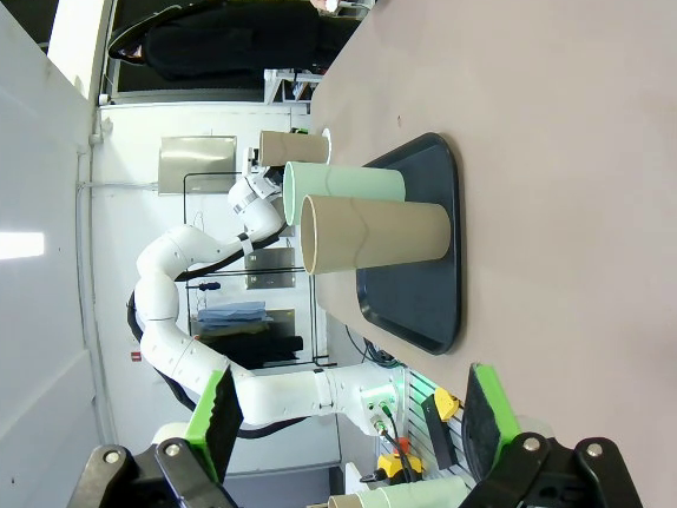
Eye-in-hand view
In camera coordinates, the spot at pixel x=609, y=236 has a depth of 0.26 m.
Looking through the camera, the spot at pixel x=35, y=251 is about 2.64 m away.
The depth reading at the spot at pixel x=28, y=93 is 2.30 m.
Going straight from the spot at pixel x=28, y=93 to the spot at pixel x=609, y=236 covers 3.32 m.
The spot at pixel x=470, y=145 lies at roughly 0.43 m from the camera.
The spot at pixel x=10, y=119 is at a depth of 2.08 m.
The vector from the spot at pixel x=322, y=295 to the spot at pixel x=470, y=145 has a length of 0.73 m.
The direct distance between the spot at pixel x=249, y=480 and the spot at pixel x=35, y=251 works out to 3.41 m.
